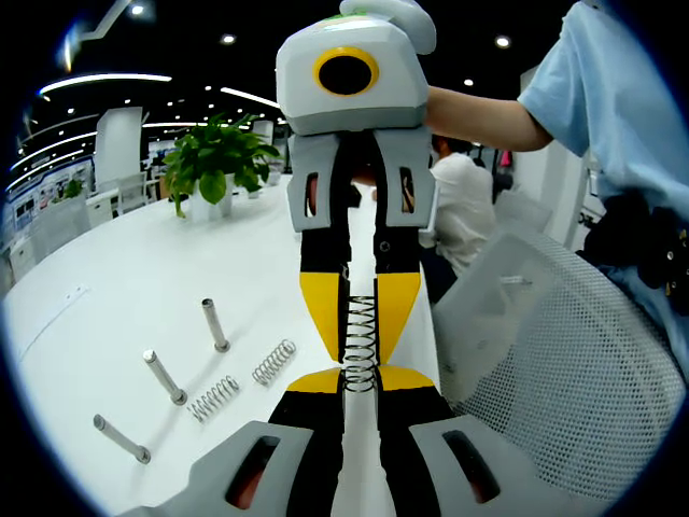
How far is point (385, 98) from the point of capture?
0.09 meters

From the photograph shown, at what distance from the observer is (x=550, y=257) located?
0.17 meters

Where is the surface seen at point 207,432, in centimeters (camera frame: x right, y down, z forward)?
(-11.4, 13.3, 11.2)

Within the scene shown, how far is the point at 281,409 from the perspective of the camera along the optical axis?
0.07m

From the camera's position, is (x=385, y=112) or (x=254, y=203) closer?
(x=385, y=112)

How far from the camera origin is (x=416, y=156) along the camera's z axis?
110mm

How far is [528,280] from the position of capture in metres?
0.18

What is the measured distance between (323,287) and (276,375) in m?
0.13

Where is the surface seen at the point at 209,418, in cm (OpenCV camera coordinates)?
(-11.7, 12.7, 12.4)

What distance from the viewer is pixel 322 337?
11.0cm

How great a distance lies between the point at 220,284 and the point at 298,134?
26.5 cm

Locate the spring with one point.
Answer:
(361, 324)

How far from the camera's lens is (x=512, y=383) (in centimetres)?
15.4

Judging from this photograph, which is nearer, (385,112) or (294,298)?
(385,112)

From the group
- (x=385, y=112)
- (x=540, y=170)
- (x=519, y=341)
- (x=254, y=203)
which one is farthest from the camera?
(x=540, y=170)

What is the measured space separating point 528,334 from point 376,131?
21.8 cm

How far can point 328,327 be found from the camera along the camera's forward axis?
4.31 inches

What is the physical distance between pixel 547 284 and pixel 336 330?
0.20m
